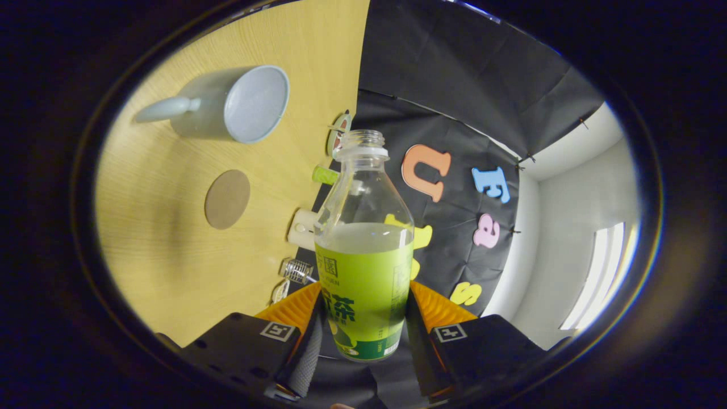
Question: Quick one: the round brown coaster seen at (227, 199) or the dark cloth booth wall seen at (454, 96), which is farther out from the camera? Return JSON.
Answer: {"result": "dark cloth booth wall"}

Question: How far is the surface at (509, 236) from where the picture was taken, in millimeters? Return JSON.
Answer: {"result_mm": 1031}

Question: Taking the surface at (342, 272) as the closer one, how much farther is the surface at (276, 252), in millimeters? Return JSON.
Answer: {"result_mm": 509}

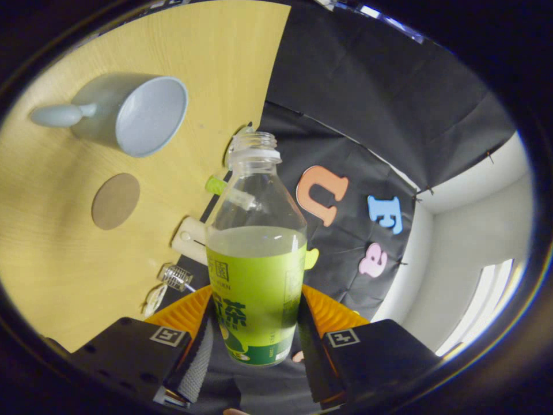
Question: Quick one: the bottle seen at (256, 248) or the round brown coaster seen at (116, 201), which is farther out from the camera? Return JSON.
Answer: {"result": "round brown coaster"}

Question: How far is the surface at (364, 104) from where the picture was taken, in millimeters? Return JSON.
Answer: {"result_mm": 814}

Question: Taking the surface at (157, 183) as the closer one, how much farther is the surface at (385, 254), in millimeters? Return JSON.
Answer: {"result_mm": 683}

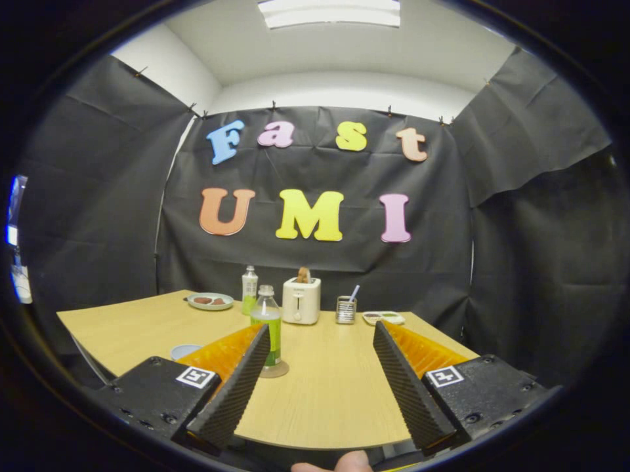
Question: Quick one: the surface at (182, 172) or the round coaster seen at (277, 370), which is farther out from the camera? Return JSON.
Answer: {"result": "surface at (182, 172)"}

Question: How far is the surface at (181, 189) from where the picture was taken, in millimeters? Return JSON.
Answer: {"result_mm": 1110}

